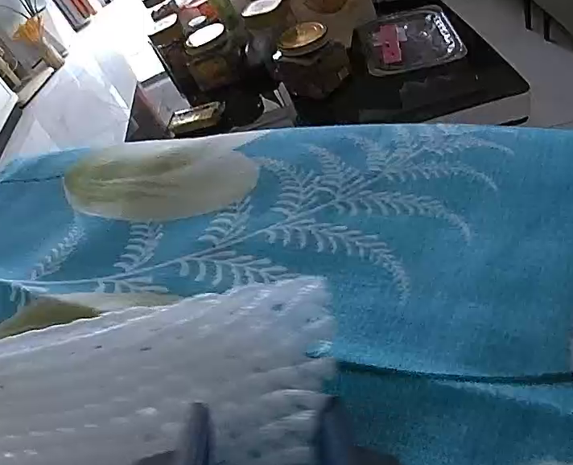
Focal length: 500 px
From the surface at [109, 13], how far is the surface at [183, 267], in cm? Answer: 367.2
How far is the low black coffee table at [418, 78] from where the picture was taken, in cm? Answer: 72.6
Of the surface at [109, 13] and the surface at [183, 267], which lies nearer to the camera? Answer: surface at [183, 267]
Which of the surface at [488, 279] and the surface at [344, 163] is the camera farther from? Answer: surface at [344, 163]
How far off is the surface at [6, 87] from whoever took this picture, in cm? Answer: 252.3
How far is the low black coffee table at [418, 78] to the surface at [349, 358], in cm? Answer: 68.2
If I'm looking through this camera, how far away is the surface at [391, 223], in cm? Answer: 16.0
How far is the surface at [6, 87] away from the surface at [488, 279], in cm? Answer: 307.4
